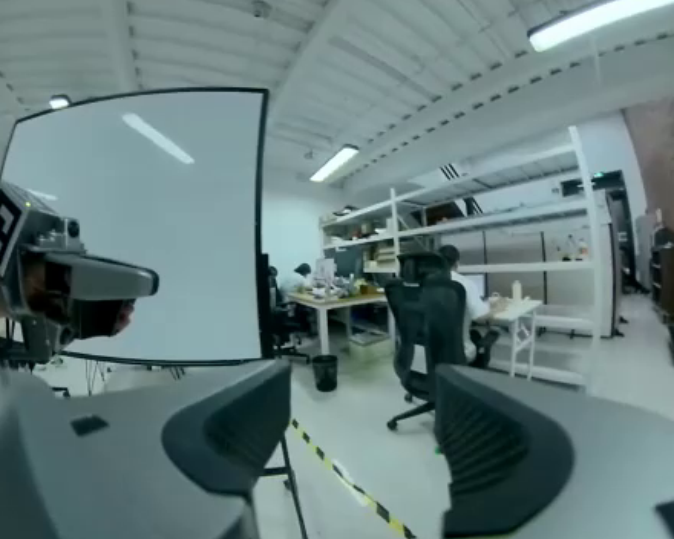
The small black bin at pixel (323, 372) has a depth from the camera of 193.4 centimeters.
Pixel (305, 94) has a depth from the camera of 204.6 centimeters.
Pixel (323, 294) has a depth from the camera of 257.3 centimeters.
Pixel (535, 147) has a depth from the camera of 326.4 centimeters.
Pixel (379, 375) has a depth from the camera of 216.3 centimeters.
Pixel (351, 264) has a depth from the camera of 281.4 centimeters.
